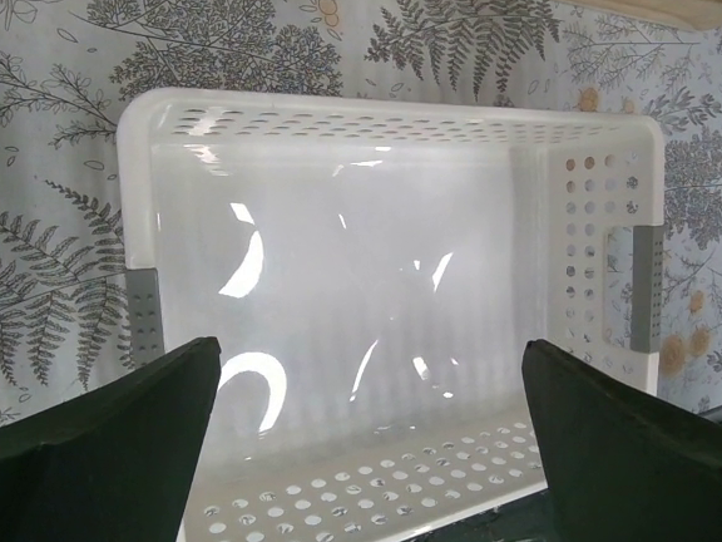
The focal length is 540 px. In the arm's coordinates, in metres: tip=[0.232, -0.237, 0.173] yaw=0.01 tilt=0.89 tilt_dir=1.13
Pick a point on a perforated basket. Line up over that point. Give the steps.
Perforated basket: at (379, 237)
Going straight down, the gripper lands at: (234, 288)
Offset right in the image ~ 0.088 m
Offset up in the image ~ 0.027 m
Image right, in the arm's axes = (cos(yaw), sin(yaw)) = (cos(0.01), sin(0.01)) = (1.000, 0.010)
Image up, in the arm's axes = (-sin(yaw), cos(yaw)) = (-0.010, 1.000)
Move = offset right * image right + offset up * image up = 0.088 * (1.000, 0.010) + 0.027 * (-0.010, 1.000) = (0.088, 0.028) m
Target = tip + move = (0.232, -0.237) + (0.088, 0.028) = (0.320, -0.209) m
Distance to move = sqrt(0.088**2 + 0.028**2) = 0.092 m
Lined up already (within 0.02 m)? 0.092 >= 0.02, so no
